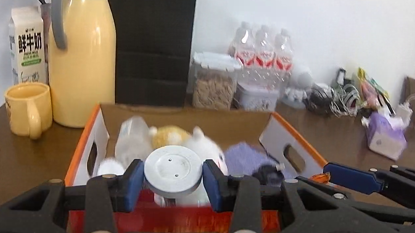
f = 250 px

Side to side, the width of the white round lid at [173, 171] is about 3.2 centimeters.
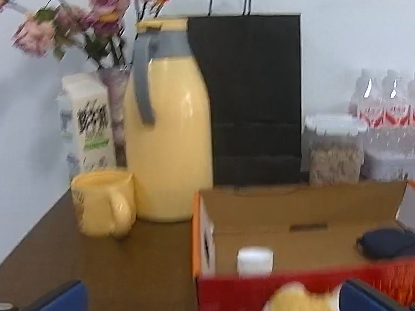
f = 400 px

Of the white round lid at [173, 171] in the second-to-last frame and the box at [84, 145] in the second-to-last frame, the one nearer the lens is the white round lid.
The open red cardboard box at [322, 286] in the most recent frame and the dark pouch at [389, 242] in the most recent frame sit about 17.5 centimeters from each other.
